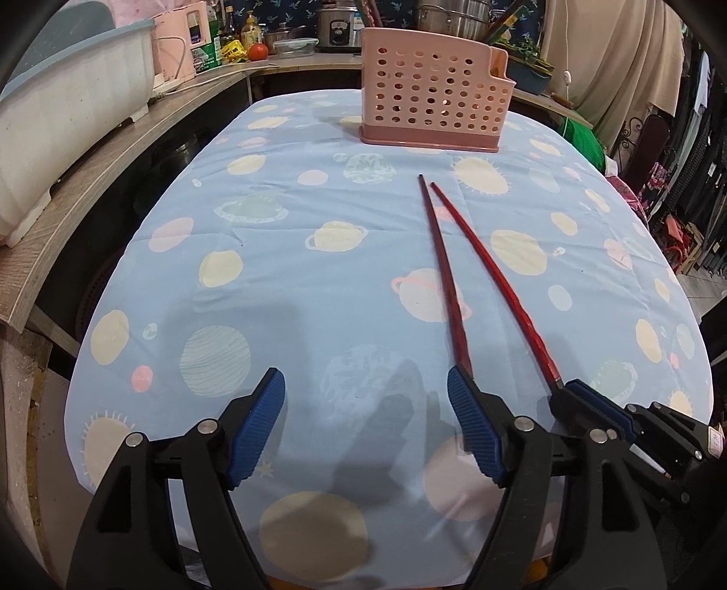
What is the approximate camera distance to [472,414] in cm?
8.8

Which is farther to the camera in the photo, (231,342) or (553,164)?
(553,164)

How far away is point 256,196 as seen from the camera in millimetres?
230

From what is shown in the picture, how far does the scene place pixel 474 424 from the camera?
8.6 centimetres

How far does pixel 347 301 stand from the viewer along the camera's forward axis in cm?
17.0

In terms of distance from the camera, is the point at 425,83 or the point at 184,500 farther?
the point at 425,83

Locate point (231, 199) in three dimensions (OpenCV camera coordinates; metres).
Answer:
(-0.124, -0.088, 0.229)

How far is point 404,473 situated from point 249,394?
9.0 centimetres

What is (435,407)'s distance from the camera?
0.13 meters

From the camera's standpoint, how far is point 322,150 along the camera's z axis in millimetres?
282

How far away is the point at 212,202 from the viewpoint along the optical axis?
0.23 m

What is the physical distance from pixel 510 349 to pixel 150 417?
0.731ft

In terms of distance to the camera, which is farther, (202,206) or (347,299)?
(202,206)

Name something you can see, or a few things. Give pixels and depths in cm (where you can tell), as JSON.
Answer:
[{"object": "wooden shelf", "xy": [100, 182]}, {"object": "pink perforated utensil holder", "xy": [432, 95], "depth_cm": 24.5}, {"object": "blue planet-print tablecloth", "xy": [318, 291], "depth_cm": 17.3}, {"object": "tomato", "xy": [258, 51]}, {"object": "white plastic tub", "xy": [59, 118]}]

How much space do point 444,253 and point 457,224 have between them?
0.04m

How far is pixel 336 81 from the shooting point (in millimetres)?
632

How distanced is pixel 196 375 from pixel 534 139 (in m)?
0.56

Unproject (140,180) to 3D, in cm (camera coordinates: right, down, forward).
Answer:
(-51.6, -26.2, 44.8)
